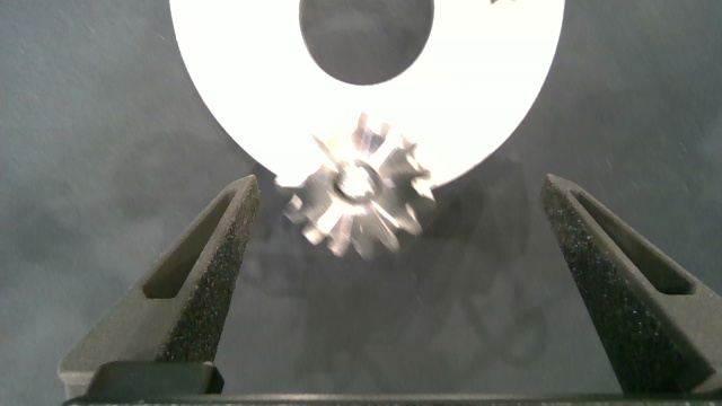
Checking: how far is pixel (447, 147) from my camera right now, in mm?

About 144 mm.

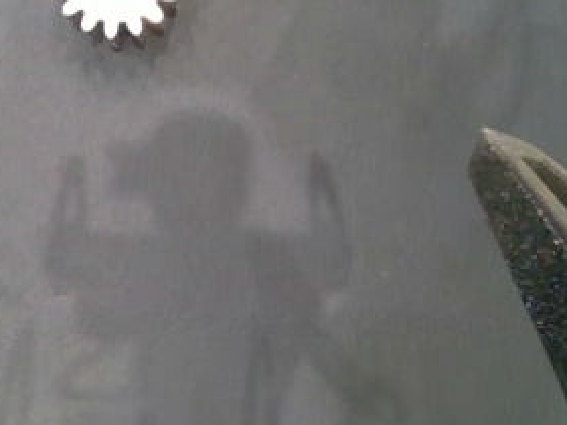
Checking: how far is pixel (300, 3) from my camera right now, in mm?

About 279 mm.

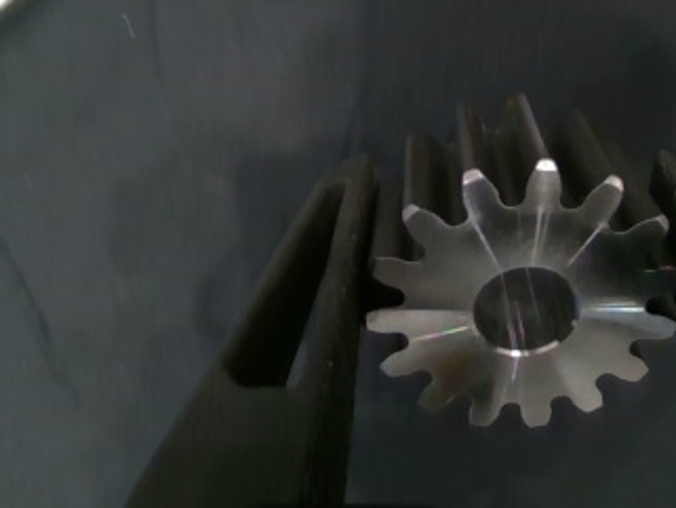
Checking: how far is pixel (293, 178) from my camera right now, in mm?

About 163 mm.

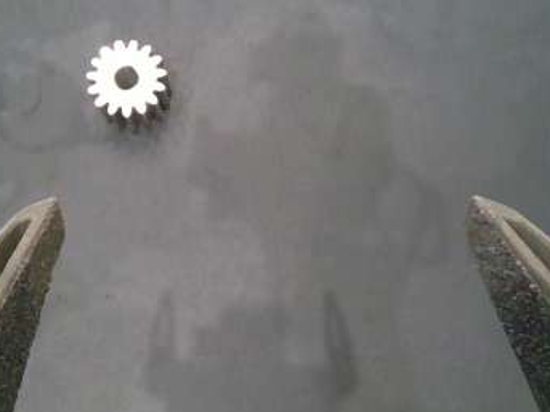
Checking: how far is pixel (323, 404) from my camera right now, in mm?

About 325 mm.

